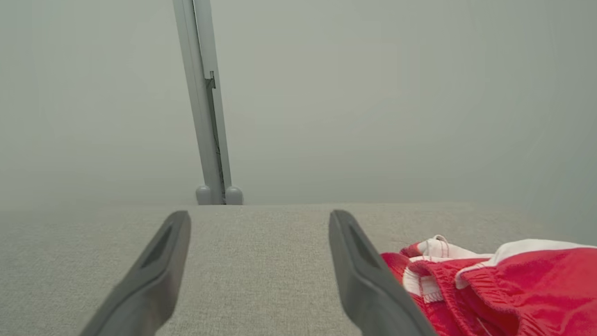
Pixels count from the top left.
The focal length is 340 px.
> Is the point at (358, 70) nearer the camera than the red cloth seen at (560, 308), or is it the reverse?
The red cloth seen at (560, 308)
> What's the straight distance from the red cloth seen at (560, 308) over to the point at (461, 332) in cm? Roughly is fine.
6 cm
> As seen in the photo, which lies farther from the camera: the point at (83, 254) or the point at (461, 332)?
The point at (83, 254)
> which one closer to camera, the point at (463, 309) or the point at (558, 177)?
The point at (463, 309)
